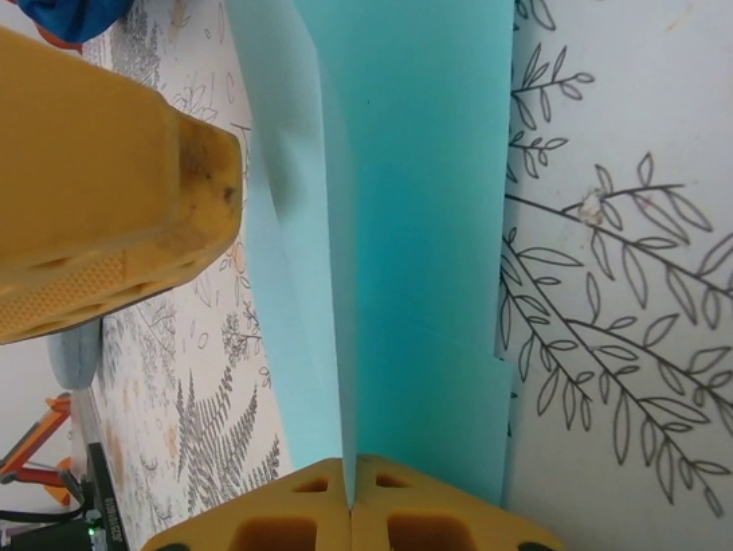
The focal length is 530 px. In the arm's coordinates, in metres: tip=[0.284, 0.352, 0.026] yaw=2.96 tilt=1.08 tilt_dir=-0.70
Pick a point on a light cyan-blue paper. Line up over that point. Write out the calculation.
Light cyan-blue paper: pixel (394, 93)
Where the gripper would land: (405, 471)
Error right in the image ≈ 0.004 m
Error up in the image ≈ 0.069 m
Image right, in the arm's axes = (cos(yaw), sin(yaw)) = (cos(2.96), sin(2.96)) = (-0.984, 0.181)
Image up, in the arm's axes = (-sin(yaw), cos(yaw)) = (-0.181, -0.984)
Move = error right · image right + error up · image up = 0.004 · (-0.984, 0.181) + 0.069 · (-0.181, -0.984) = (-0.016, -0.067) m
New position = tip + move = (0.284, 0.352) + (-0.016, -0.067) = (0.268, 0.285) m
Length of the move = √((-0.016)² + (-0.067)²) = 0.069 m
Already lined up (within 0.02 m)? 0.069 ≥ 0.02, so no
